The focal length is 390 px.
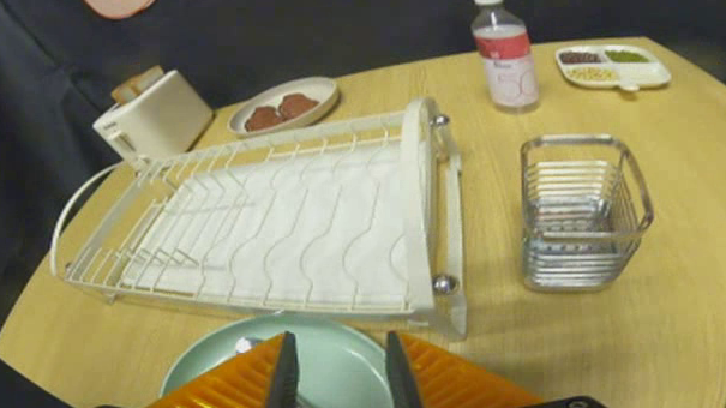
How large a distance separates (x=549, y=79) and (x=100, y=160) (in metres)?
1.053

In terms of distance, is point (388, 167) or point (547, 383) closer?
point (547, 383)

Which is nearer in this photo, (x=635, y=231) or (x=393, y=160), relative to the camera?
(x=635, y=231)

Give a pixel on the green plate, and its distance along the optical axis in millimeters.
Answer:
(337, 382), 257 millimeters

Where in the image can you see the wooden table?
(721, 287)

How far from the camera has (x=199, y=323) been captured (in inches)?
13.73

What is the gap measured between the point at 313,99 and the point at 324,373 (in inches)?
19.70

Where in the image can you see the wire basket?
(585,211)

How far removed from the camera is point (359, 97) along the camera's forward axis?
23.52 inches

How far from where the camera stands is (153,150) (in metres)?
0.589

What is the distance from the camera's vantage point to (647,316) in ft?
0.702

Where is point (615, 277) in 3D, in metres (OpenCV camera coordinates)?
(0.174, 0.057, 0.226)

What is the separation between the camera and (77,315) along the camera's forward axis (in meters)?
0.415

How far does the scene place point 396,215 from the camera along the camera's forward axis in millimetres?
380

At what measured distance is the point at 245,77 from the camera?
0.755 meters

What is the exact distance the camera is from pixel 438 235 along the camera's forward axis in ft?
1.109

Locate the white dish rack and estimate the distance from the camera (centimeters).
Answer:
(276, 220), 41.8 centimeters

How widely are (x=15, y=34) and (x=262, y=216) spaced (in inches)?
37.99

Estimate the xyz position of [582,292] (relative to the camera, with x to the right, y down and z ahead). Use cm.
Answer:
(16.3, 7.3, 25.1)

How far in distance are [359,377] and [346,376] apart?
1.0 centimetres

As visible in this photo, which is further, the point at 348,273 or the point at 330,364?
the point at 348,273
